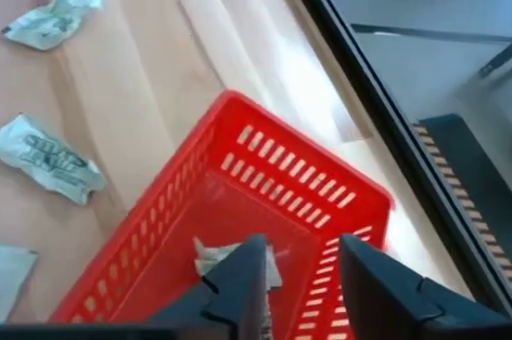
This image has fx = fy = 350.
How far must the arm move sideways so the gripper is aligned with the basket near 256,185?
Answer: Close to 2.3 cm to the left.
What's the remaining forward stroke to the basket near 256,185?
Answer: That'd be 11.2 cm.
